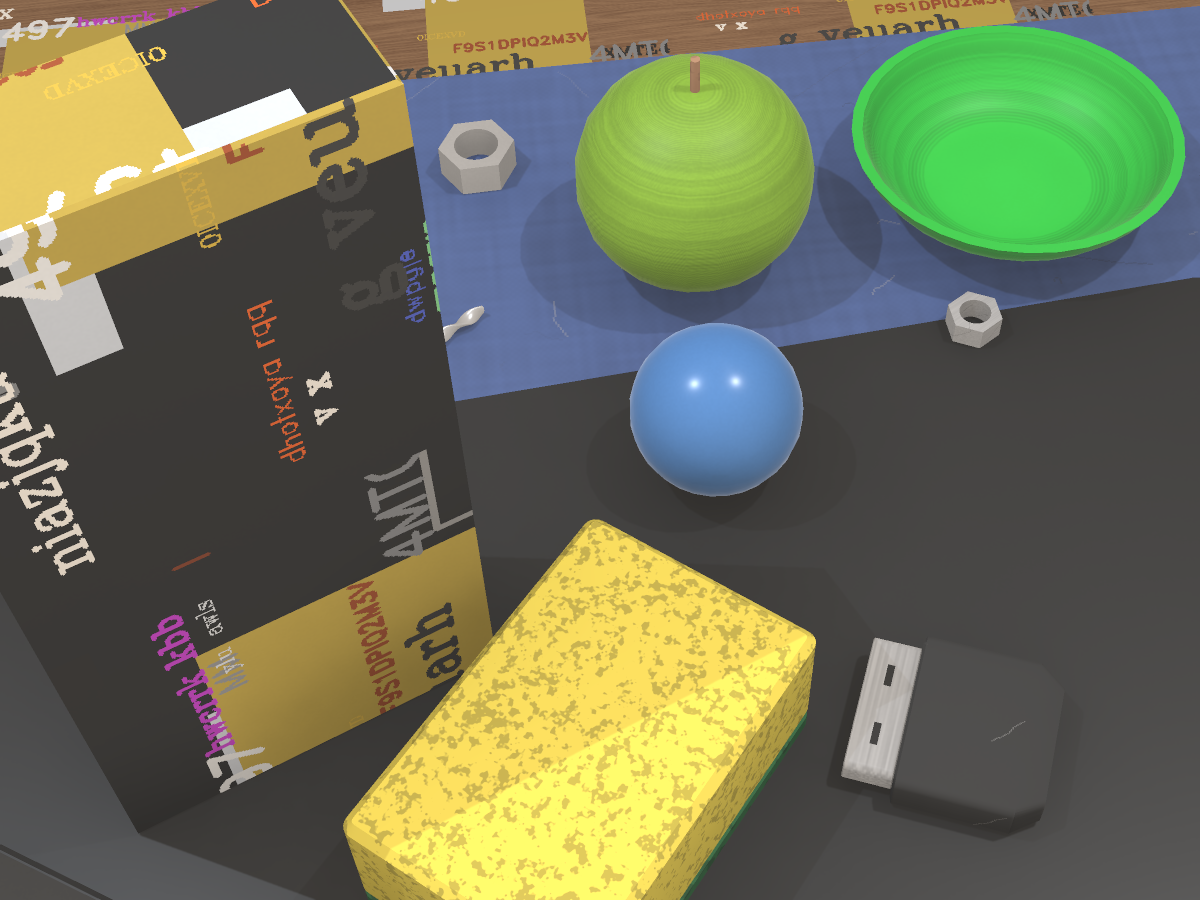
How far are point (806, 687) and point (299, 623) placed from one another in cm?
11.1

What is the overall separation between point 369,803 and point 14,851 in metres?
0.089

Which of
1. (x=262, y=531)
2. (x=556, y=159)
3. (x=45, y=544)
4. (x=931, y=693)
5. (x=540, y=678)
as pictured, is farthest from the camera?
(x=556, y=159)

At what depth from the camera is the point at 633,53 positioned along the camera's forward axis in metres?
1.473

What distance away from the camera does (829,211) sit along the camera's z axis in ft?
1.658

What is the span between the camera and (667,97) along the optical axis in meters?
0.451

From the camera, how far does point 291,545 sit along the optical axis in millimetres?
348

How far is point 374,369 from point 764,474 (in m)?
0.134

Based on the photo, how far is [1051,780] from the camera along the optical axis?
397 mm

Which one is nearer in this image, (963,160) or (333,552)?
(333,552)

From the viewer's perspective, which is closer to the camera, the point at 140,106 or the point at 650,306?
the point at 140,106

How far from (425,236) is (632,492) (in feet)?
0.513

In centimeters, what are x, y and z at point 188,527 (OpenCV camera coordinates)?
(-7.7, 1.4, 32.8)

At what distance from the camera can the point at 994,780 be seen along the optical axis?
38.5 cm

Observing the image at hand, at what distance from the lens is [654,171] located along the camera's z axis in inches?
17.55

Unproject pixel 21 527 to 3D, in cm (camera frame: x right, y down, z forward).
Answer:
(-10.0, 1.3, 30.6)

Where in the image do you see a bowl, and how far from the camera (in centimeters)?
[1017, 142], 51.4 centimeters

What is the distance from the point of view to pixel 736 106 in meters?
0.449
